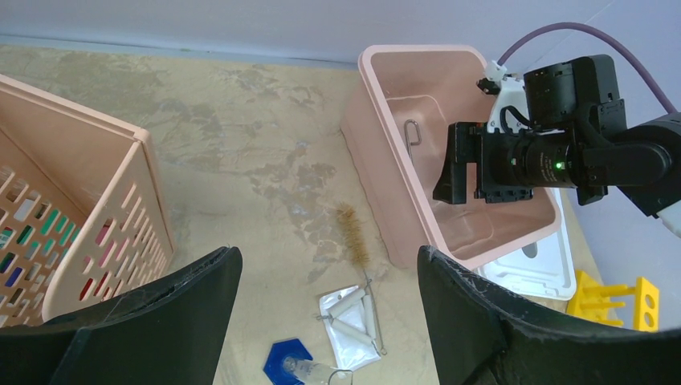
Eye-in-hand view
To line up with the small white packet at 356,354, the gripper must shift right.
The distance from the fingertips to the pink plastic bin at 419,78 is 44.9cm.
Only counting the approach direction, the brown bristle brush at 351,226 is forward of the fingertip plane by 21.8cm.
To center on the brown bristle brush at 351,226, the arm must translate right.
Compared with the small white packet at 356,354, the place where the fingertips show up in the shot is higher.
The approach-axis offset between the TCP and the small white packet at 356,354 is 6.1cm.
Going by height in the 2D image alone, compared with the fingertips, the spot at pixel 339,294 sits lower.
